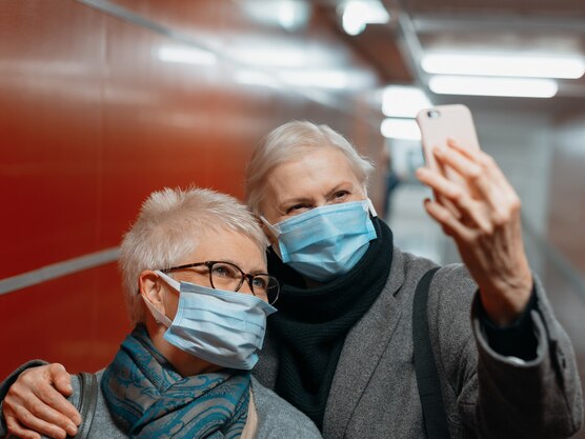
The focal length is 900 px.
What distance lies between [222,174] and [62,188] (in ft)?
7.61

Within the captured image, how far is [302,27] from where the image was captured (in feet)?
26.9

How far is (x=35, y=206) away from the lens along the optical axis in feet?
9.17

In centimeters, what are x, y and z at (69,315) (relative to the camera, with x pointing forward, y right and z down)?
(318, -78, 34)

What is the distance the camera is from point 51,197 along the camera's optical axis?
9.57 feet

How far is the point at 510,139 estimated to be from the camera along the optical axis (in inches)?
1139

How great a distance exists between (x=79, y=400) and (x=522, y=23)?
324 inches

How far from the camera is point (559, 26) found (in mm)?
9400

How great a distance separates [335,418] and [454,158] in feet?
3.18

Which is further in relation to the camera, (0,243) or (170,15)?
(170,15)

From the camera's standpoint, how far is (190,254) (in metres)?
2.13

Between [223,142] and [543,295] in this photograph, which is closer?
[543,295]

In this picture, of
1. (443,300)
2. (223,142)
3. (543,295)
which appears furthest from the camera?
(223,142)

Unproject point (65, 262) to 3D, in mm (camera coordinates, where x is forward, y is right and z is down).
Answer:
(3098, -778, 148)

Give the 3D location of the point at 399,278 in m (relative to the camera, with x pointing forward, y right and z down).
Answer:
(2.38, 0.28, 0.16)

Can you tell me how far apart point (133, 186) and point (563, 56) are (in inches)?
355

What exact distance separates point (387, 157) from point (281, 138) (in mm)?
14162

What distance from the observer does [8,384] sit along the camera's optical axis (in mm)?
2129

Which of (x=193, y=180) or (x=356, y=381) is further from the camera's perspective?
(x=193, y=180)

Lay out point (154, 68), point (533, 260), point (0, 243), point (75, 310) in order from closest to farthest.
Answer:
point (0, 243) < point (75, 310) < point (154, 68) < point (533, 260)

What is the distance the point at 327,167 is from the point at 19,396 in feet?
3.20

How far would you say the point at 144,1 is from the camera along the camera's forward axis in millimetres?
3892

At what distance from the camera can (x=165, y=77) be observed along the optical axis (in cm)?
422
